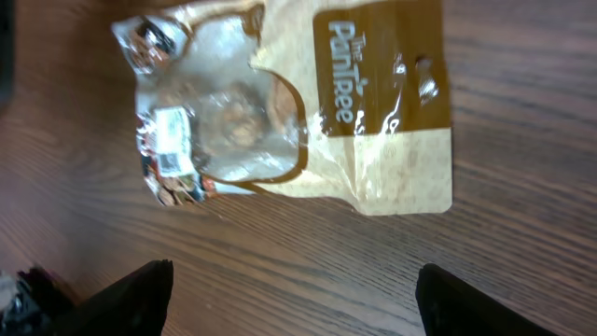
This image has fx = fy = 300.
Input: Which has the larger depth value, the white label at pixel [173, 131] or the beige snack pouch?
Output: the white label
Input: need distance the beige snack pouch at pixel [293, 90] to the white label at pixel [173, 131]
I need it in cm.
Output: 10.0 cm
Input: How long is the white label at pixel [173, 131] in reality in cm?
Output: 5.1 cm
